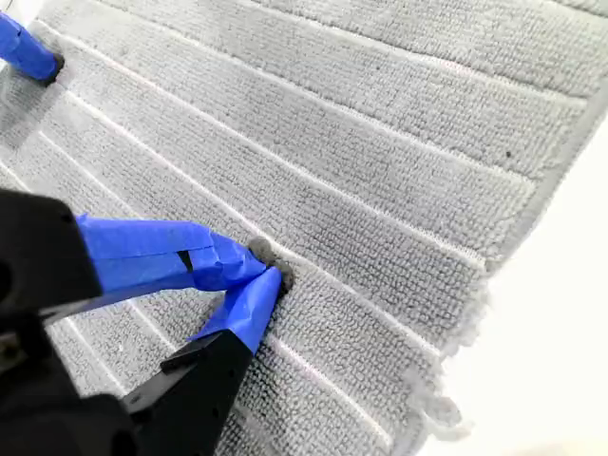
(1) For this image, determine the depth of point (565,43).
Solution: 0.122 m
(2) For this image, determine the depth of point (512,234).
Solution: 0.115 m
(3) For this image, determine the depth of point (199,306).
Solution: 0.154 m
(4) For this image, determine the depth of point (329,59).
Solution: 0.156 m
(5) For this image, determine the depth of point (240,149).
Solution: 0.163 m
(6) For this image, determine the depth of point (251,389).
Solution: 0.136 m
